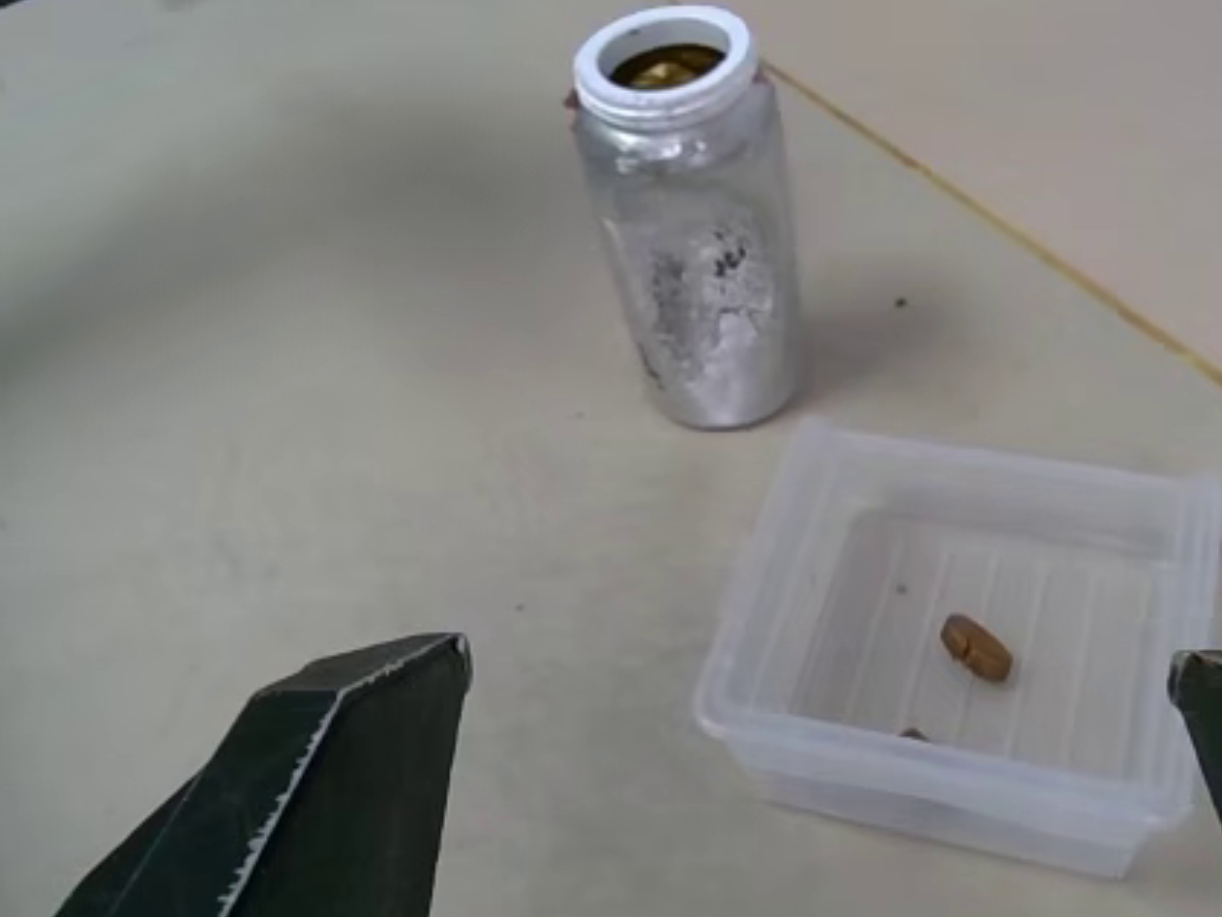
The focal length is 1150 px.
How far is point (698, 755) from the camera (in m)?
0.282
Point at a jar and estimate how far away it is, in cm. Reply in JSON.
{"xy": [677, 129], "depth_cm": 27.2}
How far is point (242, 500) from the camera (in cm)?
35.6
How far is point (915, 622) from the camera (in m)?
0.295
